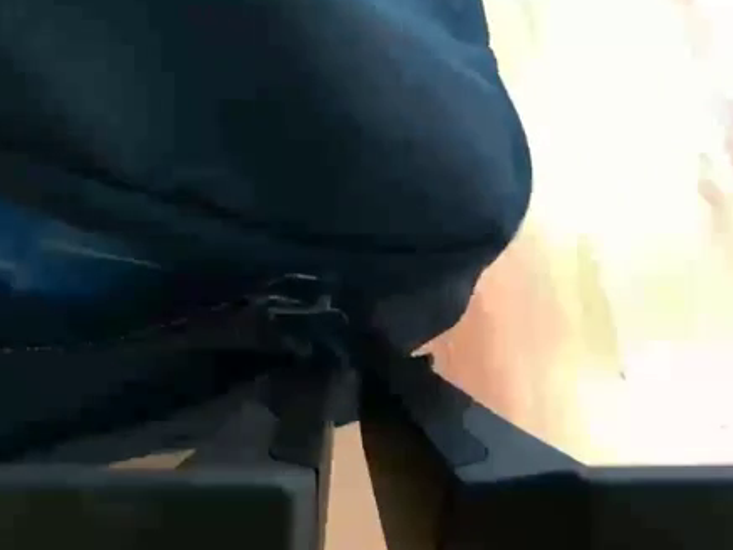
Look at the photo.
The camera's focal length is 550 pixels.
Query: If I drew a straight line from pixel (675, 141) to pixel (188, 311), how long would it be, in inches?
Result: Estimated: 12.1 in.
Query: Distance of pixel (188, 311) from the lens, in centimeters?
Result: It's 10.5 cm away.
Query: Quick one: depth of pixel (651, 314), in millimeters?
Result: 264 mm from the camera.
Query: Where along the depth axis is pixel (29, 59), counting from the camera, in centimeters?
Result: Somewhere near 7.4 cm.
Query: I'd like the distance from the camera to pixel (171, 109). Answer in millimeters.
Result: The depth is 86 mm.
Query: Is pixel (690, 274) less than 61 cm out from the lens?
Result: Yes
